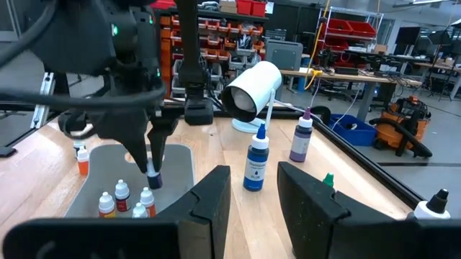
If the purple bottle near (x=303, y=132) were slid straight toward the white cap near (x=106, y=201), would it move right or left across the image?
left
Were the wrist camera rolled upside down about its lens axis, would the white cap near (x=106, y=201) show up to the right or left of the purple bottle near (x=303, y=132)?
right
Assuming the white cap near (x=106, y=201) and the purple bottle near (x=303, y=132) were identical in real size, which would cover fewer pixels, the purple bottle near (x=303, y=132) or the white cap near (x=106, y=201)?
the purple bottle
